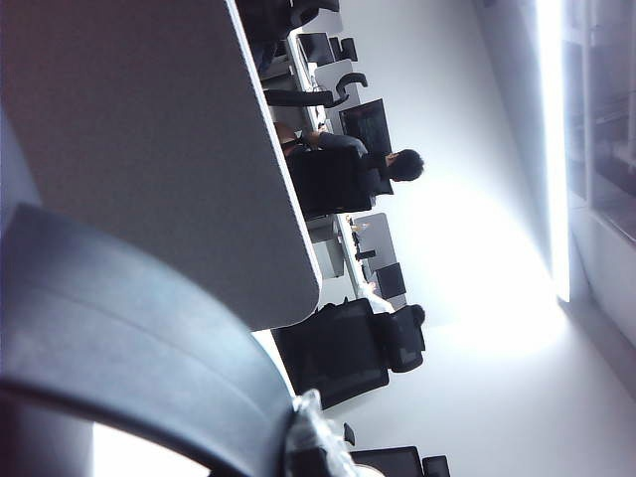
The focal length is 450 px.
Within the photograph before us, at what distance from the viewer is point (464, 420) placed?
365.3cm

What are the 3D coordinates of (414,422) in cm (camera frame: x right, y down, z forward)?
(74.8, 152.5, 372.4)

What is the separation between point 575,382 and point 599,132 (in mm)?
1988

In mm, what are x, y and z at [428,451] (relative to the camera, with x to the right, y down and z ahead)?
(817, 1668, 3530)

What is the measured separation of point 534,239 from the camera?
14.665ft

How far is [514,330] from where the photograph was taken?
4.240 m

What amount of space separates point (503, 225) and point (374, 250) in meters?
1.417

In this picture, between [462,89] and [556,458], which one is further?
[462,89]

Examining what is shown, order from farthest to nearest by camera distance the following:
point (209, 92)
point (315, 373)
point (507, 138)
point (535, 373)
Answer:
point (507, 138) → point (535, 373) → point (315, 373) → point (209, 92)

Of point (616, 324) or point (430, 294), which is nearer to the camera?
point (616, 324)

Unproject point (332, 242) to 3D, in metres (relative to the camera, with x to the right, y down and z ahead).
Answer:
(0.078, 0.052, 4.013)

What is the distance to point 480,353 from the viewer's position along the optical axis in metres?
4.117

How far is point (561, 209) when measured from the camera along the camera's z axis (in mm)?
3993

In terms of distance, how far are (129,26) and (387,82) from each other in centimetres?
453.1

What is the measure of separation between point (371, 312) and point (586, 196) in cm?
267.7

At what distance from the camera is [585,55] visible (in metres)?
3.320

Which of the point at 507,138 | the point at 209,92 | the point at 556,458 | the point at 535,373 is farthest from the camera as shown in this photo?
the point at 507,138

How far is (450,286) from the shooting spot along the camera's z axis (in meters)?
4.584

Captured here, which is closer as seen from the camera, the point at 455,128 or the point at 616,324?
the point at 616,324

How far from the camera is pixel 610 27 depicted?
10.449ft

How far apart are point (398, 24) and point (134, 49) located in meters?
4.696

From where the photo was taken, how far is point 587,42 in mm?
3278

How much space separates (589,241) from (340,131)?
241.8 cm
